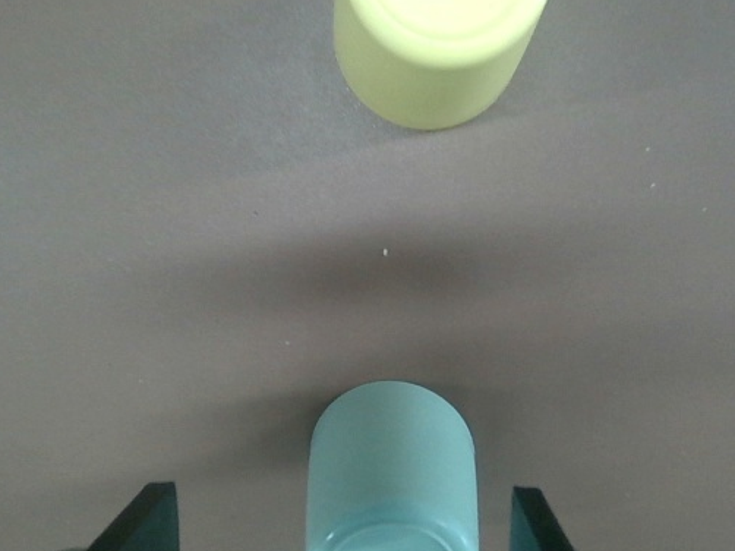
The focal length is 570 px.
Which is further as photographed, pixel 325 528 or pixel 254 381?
pixel 254 381

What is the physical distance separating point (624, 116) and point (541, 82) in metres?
0.037

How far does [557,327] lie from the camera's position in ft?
0.796

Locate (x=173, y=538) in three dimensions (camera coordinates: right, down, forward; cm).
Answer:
(-5.1, 7.0, 14.9)

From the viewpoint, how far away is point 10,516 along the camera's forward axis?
10.52 inches

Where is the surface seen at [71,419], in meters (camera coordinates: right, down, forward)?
(-0.134, 0.066, 0.258)

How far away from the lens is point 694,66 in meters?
0.224

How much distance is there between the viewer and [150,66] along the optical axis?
0.234m

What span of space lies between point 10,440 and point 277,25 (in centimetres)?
21.9

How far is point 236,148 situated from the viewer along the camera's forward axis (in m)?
0.237

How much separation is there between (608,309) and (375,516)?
136 mm

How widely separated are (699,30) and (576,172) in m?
0.072

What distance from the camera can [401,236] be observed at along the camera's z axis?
24.0 centimetres

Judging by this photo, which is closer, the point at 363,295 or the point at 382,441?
the point at 382,441

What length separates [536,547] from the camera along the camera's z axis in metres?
0.117

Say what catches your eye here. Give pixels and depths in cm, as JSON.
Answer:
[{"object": "upside-down mint cup", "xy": [390, 513], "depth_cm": 17.4}]

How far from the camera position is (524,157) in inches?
9.16

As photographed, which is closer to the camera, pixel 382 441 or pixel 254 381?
pixel 382 441
